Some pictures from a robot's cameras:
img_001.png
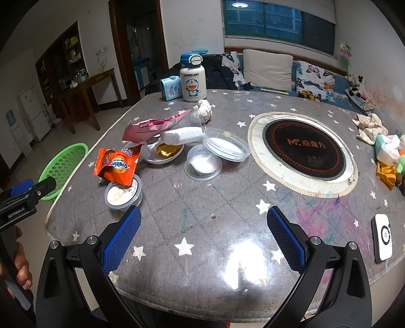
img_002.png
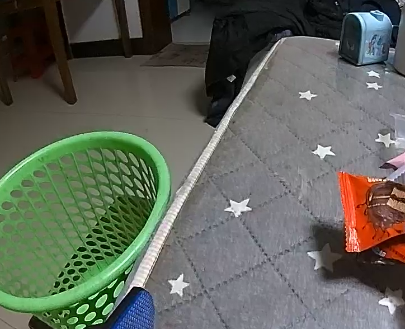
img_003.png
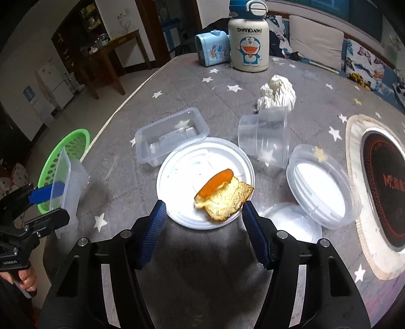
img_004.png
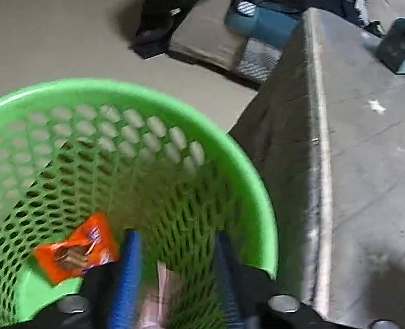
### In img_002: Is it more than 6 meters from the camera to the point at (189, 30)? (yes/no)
no

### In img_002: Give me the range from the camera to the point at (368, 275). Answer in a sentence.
I'd say 0.217 meters.

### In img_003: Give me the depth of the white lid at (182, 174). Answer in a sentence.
The depth is 0.165 meters.

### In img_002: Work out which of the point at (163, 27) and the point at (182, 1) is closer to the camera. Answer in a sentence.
It's the point at (163, 27).

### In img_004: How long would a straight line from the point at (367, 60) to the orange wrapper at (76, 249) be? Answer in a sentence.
The distance is about 0.475 meters.

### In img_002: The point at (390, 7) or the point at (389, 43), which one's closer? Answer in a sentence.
The point at (389, 43) is closer.

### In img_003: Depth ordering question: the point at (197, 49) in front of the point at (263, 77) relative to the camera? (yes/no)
no

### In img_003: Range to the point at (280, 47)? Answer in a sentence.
The point at (280, 47) sits about 0.941 meters away.

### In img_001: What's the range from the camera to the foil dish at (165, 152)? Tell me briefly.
Roughly 0.284 meters from the viewpoint.

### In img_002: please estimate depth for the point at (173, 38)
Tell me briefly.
2.803 meters, roughly.

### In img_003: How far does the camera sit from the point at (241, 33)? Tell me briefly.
Estimated at 0.215 meters.

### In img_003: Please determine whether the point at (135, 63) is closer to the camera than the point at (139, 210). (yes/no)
no

